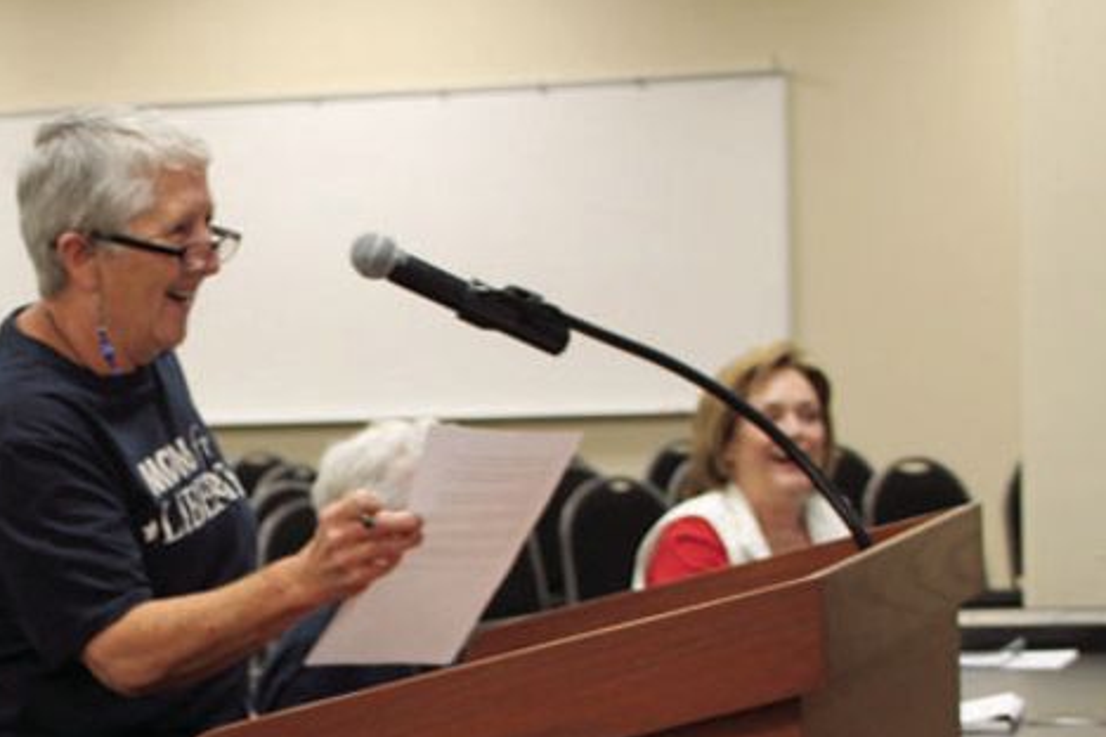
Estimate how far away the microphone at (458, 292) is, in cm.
235.9
